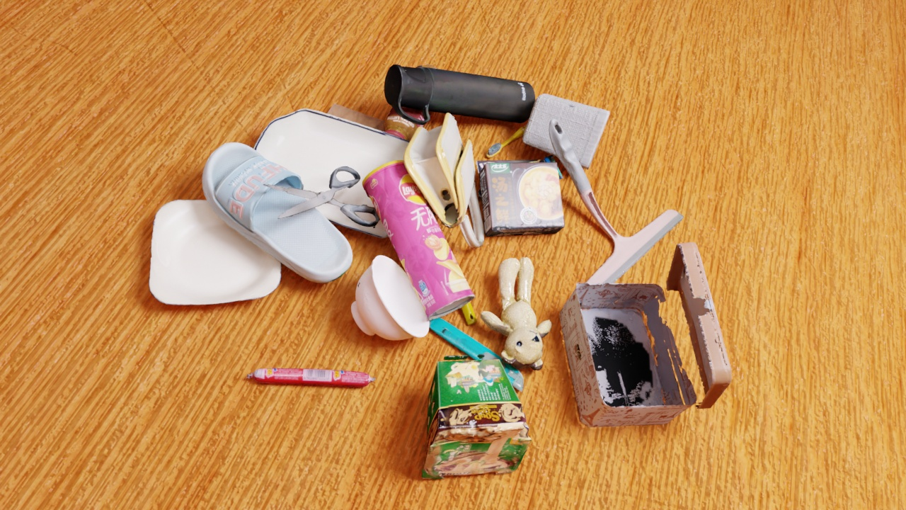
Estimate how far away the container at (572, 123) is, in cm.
103.1
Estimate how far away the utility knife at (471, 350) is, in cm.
85.5
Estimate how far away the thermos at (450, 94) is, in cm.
101.7
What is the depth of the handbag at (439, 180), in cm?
92.9
